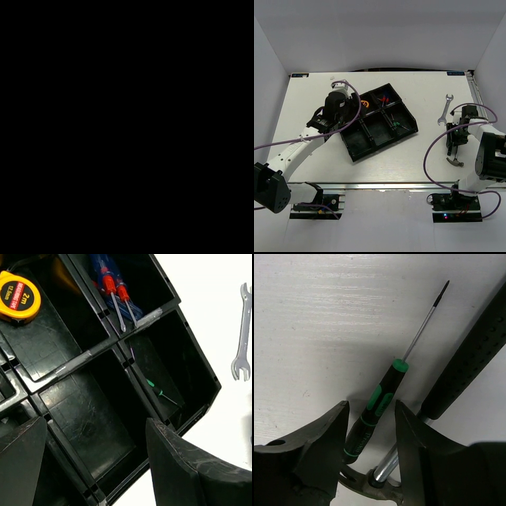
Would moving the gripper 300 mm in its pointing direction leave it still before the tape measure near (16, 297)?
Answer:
No.
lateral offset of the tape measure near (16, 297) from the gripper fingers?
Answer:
Left by 103 mm.
